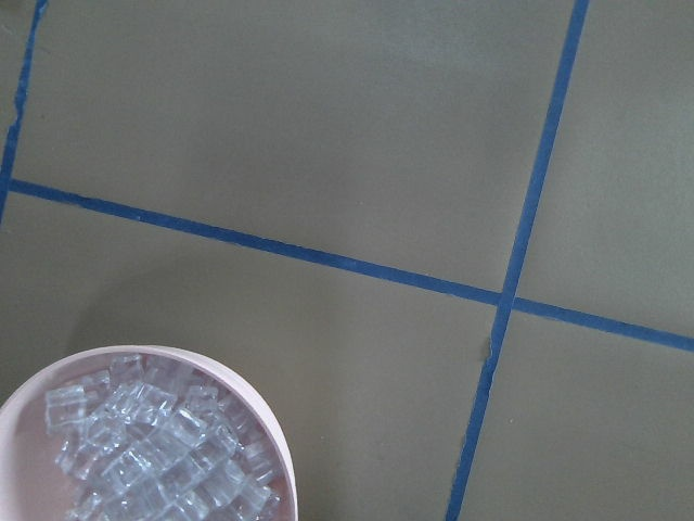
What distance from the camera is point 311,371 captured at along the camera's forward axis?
388mm

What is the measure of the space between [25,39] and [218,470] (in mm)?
360

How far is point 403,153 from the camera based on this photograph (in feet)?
1.25

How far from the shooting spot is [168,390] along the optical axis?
0.33 m

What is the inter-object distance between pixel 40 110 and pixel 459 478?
1.425ft

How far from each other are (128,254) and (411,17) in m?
0.28

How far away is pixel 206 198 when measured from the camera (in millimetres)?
389

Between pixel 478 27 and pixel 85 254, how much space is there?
1.145 feet

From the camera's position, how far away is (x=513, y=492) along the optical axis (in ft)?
1.26

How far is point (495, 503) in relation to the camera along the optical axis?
1.261 ft

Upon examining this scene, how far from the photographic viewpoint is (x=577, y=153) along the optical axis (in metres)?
0.37

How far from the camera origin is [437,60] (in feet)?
1.23

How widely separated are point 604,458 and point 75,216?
449mm

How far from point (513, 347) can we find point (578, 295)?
62 mm

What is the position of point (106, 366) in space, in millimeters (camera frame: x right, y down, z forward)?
(-164, 73, 340)

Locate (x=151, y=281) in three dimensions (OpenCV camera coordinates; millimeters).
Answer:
(-154, 18, 393)

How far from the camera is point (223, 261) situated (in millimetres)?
389

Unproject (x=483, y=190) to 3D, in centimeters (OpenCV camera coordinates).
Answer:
(10.1, -5.2, 37.8)
